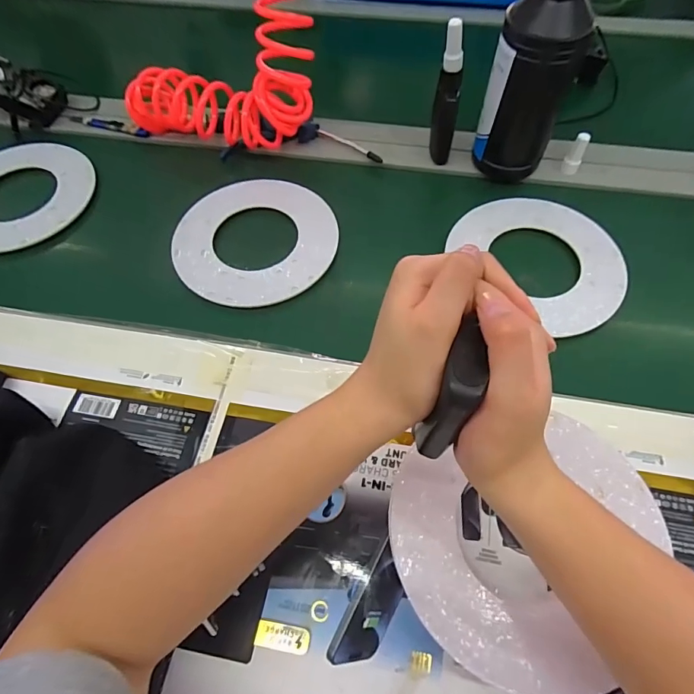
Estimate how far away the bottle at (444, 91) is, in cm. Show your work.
Edges: (458, 17), (437, 164)
Physical span ≈ 17.5 cm
Apparent span = √((458 − 437)² + (164 − 17)²) = 148 px
Focal length ≈ 440 px
Depth = focal length × physical span ÷ apparent span = 440 × 17.5 ÷ 148 = 52.0 cm
